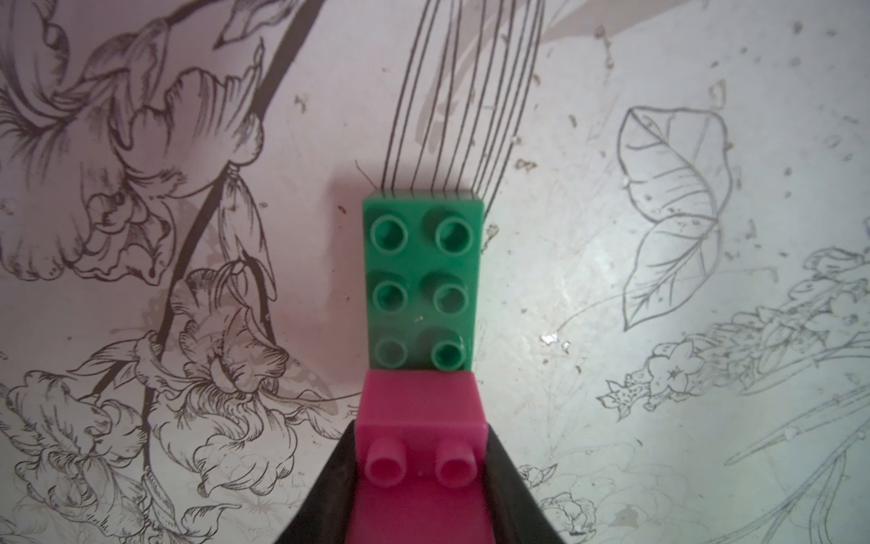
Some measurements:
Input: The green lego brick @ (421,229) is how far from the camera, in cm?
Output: 7.9 centimetres
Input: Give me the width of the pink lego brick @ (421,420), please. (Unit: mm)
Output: 32 millimetres
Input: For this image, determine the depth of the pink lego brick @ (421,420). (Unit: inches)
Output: 2.9 inches
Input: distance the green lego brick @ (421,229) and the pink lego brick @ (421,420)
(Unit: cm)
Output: 4.4 centimetres
